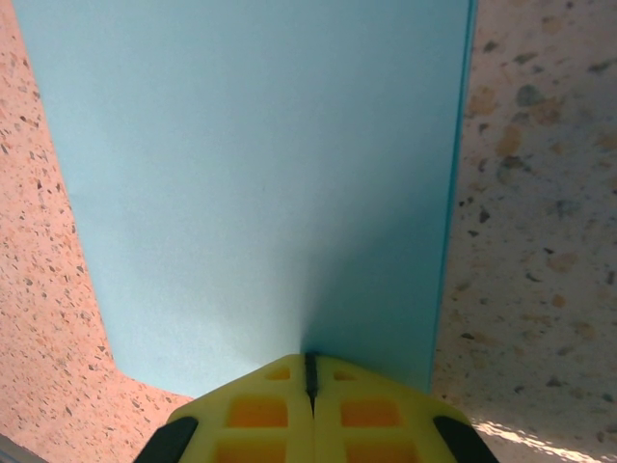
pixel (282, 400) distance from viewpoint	7.0 centimetres
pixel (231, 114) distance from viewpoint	7.2 centimetres
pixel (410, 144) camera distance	6.1 centimetres
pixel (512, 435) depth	7.6 centimetres
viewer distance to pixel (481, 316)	6.9 centimetres
